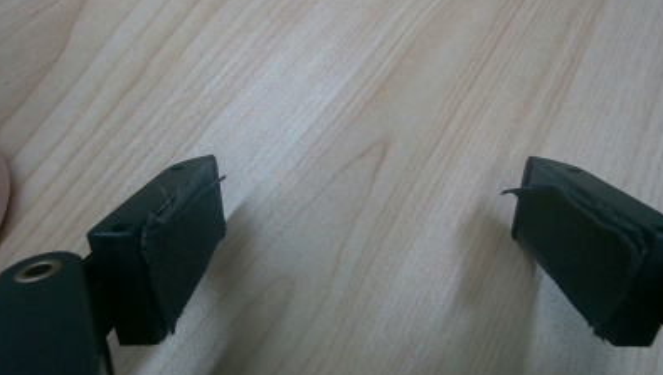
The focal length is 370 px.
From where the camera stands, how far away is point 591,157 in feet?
0.364

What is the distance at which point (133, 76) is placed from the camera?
0.125 m

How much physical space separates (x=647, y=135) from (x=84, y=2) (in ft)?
0.673

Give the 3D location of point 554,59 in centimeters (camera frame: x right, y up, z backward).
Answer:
(7.9, 4.5, -12.6)

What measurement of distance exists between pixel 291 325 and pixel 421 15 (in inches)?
4.58

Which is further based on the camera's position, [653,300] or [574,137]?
[574,137]

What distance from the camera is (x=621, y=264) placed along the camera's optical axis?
0.061 metres

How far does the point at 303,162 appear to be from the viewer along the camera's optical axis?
11.2 centimetres

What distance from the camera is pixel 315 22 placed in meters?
0.134

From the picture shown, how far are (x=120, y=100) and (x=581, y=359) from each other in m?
0.154

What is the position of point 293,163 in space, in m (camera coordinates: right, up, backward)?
(-0.011, 0.007, -0.111)

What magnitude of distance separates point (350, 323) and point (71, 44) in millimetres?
136

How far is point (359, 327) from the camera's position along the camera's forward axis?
93mm

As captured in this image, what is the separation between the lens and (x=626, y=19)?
134 mm

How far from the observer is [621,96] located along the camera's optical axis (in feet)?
0.393

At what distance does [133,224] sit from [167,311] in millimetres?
18

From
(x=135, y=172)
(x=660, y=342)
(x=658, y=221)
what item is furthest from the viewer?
(x=135, y=172)

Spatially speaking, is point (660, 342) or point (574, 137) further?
point (574, 137)

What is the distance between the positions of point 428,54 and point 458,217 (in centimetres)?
6.1

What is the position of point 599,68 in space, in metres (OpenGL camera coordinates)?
(0.095, 0.042, -0.125)

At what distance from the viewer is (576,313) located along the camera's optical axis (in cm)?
9.3

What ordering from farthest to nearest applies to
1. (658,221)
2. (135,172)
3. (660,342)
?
1. (135,172)
2. (660,342)
3. (658,221)

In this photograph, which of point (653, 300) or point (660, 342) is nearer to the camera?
point (653, 300)
